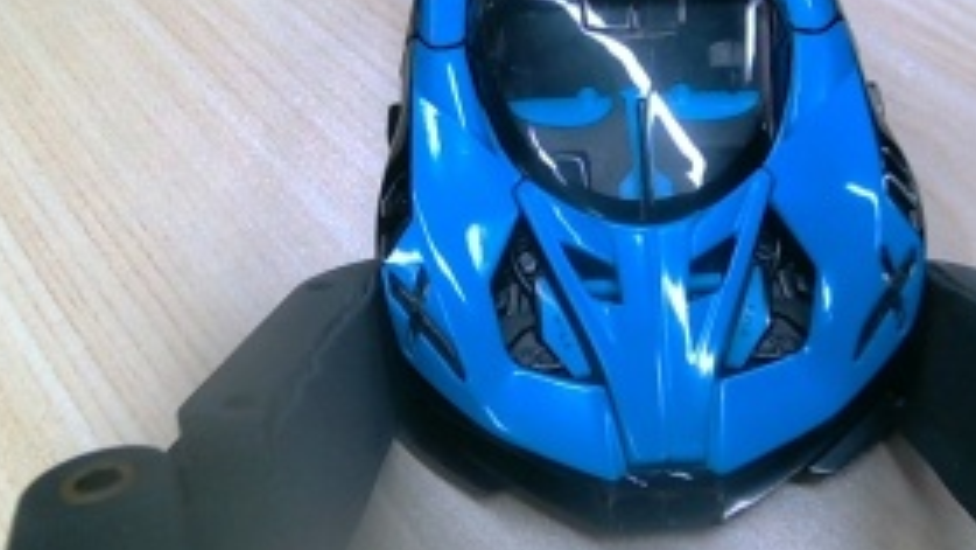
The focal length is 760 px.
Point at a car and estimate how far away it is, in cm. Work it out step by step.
Pixel: (652, 222)
Edges: (383, 185), (914, 185)
Size in pixels = 914 − 383 = 531 px
Physical size ≈ 6.2 cm
Depth = focal length × physical size ÷ size in pixels = 760 × 6.2 ÷ 531 = 8.9 cm
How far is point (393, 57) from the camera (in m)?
0.138
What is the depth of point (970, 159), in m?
0.125
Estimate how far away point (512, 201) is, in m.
0.085
